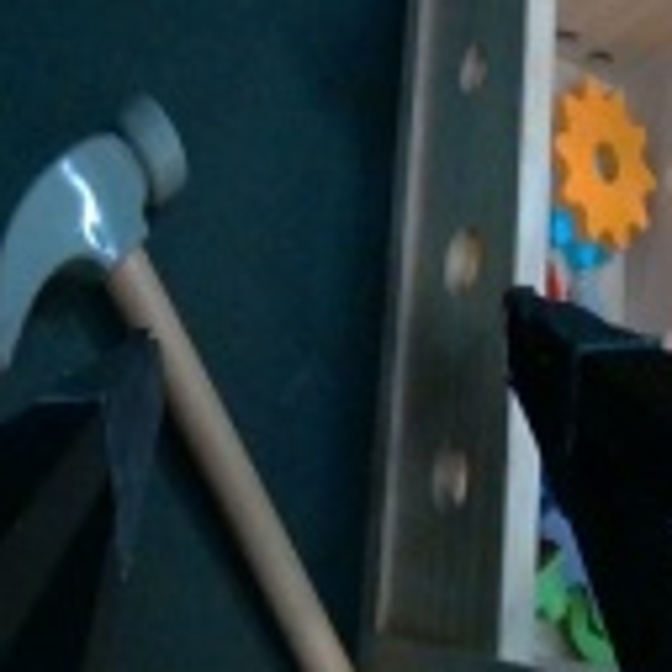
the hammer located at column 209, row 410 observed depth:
25.8 cm
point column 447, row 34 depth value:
30.3 cm
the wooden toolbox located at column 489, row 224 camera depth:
26.4 cm
